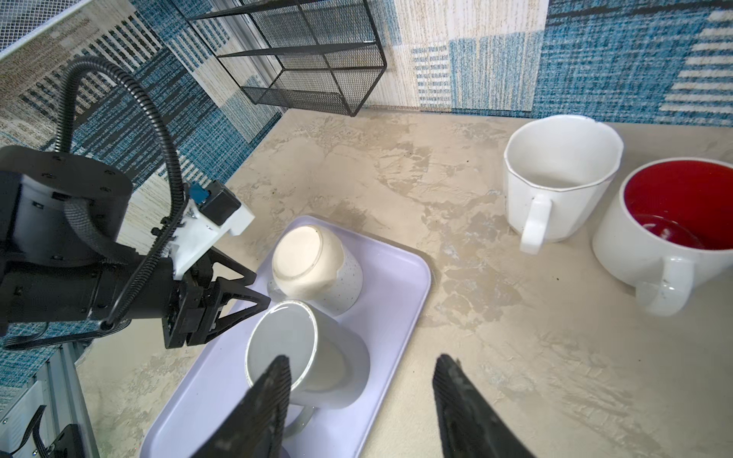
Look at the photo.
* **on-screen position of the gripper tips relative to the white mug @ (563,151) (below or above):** below
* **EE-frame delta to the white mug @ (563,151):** right: 20 cm; up: 3 cm; forward: 20 cm
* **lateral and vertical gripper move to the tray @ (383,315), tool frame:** right: 3 cm; down: 15 cm
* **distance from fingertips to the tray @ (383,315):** 23 cm
